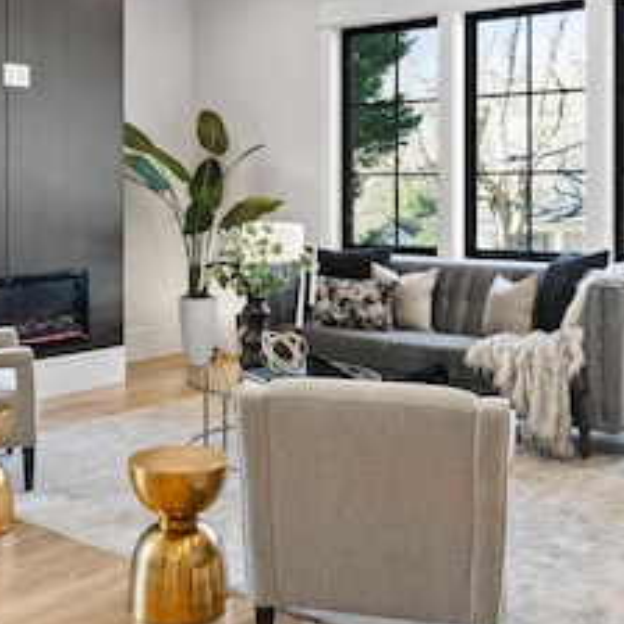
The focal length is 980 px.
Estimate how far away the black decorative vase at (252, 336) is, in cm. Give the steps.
Edge pixels: (257, 294), (248, 370)
True size ≈ 35.6 cm
Size in pixels = √((257 - 248)² + (370 - 294)²) = 77 px
Distance from the camera = focal length × true size / size in pixels = 980 × 35.6 / 77 = 453.1 cm
